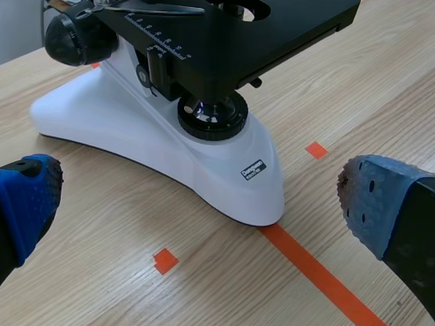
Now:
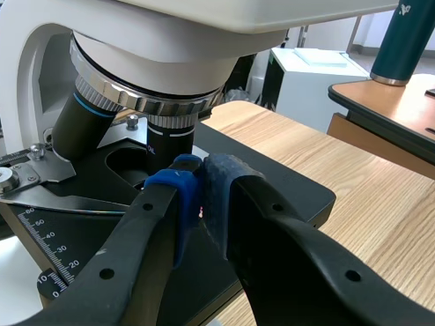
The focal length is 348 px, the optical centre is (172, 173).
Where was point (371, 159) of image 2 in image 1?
[427, 5]
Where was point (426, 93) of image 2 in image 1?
out of view
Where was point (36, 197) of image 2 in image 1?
[134, 5]
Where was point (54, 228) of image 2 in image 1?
[151, 23]
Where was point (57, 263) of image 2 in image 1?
[157, 40]
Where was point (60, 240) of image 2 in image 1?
[156, 29]
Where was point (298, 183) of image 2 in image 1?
out of view
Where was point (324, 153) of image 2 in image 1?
[378, 0]
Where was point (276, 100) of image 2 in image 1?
out of view
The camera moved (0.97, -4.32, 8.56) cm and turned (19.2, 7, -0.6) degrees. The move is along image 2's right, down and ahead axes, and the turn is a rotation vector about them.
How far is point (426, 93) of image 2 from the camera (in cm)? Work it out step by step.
Match in image 1: out of view, so can't triangulate
Depth by eye ≈ 90.4 cm
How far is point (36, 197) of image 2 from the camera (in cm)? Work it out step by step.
Match in image 1: (134, 5)
Lens distortion: small
Corrected for the turn = (134, 5) rotated by (-19.2, -7, 0.6) degrees = (97, 131)
Disparity in y = 131 - 197 = -66 px
Pixels from centre = 131 - 173 = -42 px
Depth = (focal length * move down - pixels from centre * move ahead) / disparity = (348 * (-4.32) - (-42) * 8.56) / (-66) = (-1503.36 - (-359.52)) / (-66) = -1143.84 / (-66) = 17.3 cm
